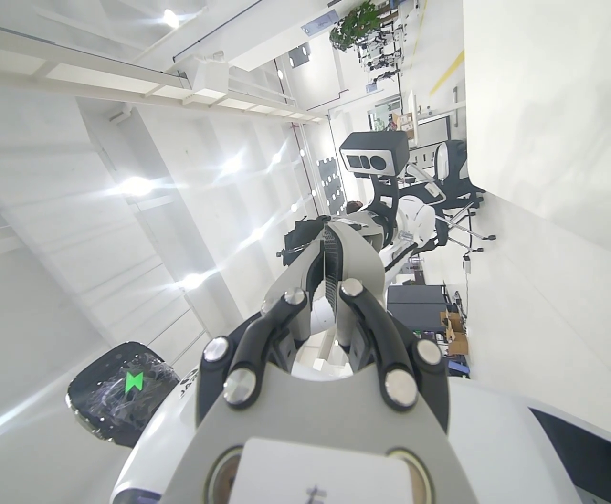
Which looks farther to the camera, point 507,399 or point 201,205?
point 201,205

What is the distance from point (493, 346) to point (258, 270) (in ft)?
16.071

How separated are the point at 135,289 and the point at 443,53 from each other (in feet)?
20.594

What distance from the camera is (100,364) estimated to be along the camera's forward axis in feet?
1.665

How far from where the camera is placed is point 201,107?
4.925 meters

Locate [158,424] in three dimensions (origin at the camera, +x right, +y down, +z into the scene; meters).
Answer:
(-0.269, 0.306, 0.346)

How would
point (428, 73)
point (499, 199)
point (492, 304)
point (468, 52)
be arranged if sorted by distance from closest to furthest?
point (468, 52) → point (499, 199) → point (492, 304) → point (428, 73)

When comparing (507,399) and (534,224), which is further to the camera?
(534,224)

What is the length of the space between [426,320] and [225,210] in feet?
16.681

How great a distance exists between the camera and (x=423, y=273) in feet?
19.009

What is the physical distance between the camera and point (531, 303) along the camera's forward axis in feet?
5.557

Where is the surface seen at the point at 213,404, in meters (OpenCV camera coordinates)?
(-0.031, 0.048, 0.060)

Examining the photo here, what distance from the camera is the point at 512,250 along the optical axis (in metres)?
1.874

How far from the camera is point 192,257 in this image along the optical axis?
4901mm

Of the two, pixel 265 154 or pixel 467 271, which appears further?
pixel 265 154

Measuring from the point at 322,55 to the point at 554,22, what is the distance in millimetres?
7713

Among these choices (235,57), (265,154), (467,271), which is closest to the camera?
(467,271)

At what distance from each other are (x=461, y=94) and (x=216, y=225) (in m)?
5.018

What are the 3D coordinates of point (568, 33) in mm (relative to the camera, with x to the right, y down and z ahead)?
(247, -205, 211)

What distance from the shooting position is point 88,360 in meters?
3.466

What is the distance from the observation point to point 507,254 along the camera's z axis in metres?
1.982

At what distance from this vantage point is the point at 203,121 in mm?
5005

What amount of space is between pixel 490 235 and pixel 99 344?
6.078 meters
